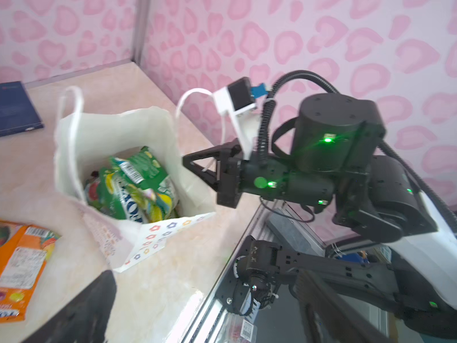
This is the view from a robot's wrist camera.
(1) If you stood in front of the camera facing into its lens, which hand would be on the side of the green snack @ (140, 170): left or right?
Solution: right
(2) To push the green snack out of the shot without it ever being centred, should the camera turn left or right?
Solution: right
